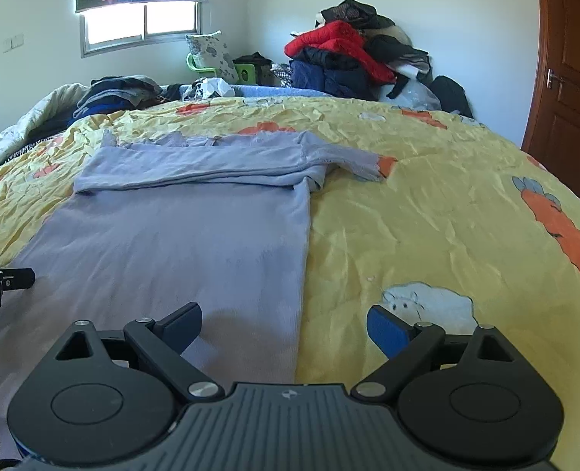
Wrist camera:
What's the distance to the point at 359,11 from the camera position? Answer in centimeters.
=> approximately 131 cm
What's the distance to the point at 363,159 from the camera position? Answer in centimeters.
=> approximately 33 cm
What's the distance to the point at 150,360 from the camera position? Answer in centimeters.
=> approximately 6 cm
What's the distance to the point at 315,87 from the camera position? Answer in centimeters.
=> approximately 142 cm
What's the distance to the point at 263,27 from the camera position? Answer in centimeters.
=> approximately 224 cm
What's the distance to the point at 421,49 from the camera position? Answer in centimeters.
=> approximately 157 cm
